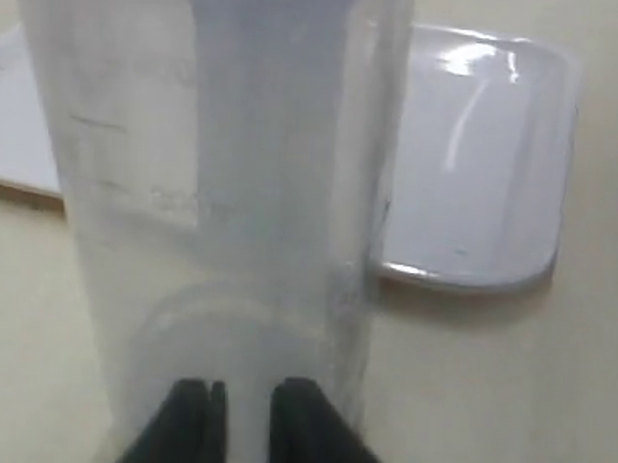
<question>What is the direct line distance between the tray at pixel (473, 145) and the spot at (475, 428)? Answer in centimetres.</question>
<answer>14.5 cm.</answer>
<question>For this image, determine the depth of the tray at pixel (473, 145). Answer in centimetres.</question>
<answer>32.9 cm.</answer>
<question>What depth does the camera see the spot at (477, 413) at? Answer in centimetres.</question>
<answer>21.8 cm.</answer>
